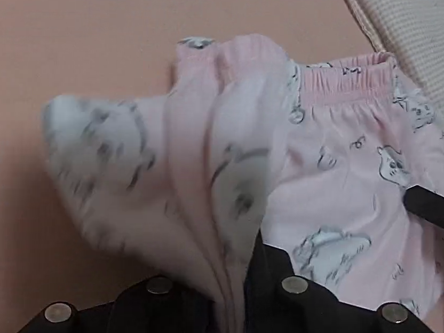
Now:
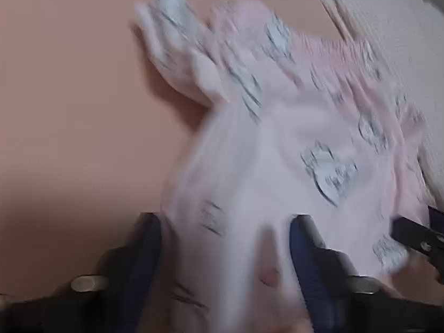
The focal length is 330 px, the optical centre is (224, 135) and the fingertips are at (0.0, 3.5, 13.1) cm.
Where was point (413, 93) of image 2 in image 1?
[436, 80]
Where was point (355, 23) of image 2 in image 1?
out of view
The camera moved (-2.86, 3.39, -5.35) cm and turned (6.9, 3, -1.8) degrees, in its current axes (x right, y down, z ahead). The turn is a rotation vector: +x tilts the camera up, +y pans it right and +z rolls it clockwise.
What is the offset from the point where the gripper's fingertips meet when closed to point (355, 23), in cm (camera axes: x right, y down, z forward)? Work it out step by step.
Same point in image 1: out of view, so can't triangulate
Depth ≈ 29.2 cm
Right of the camera ≈ 12.9 cm
Down from the camera ≈ -11.0 cm
Offset = (right, down, depth) - fingertips = (12.9, -11.0, 29.2) - (0.0, 3.5, 13.1) = (12.9, -14.5, 16.1) cm
If I closed now, would that point be between the fingertips? no
